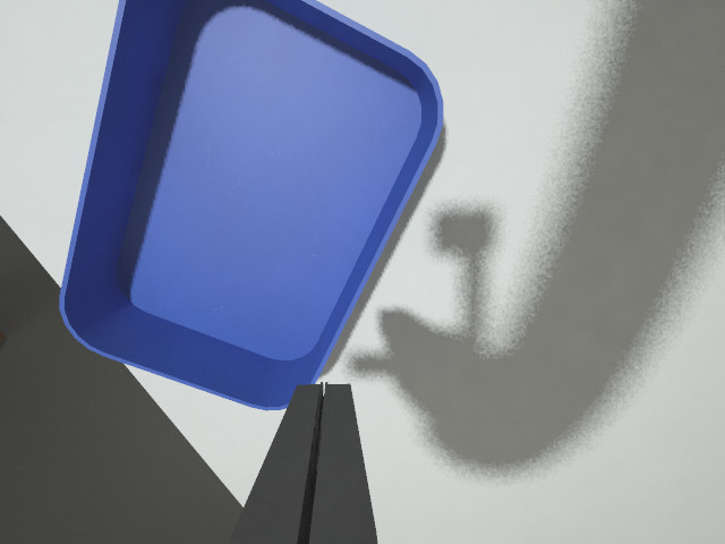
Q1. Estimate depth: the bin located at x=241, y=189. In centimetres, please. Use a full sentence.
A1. The bin located at x=241, y=189 appears at a camera distance of 23.8 cm.

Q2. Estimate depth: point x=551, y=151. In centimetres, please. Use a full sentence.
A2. Point x=551, y=151 appears at a camera distance of 23.5 cm.

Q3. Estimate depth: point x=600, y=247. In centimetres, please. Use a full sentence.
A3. Point x=600, y=247 appears at a camera distance of 25.7 cm.

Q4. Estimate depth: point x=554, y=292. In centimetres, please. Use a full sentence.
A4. Point x=554, y=292 appears at a camera distance of 26.9 cm.

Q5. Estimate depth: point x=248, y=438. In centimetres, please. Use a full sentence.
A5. Point x=248, y=438 appears at a camera distance of 31.3 cm.

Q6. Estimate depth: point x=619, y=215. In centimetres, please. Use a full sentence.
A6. Point x=619, y=215 appears at a camera distance of 25.0 cm.

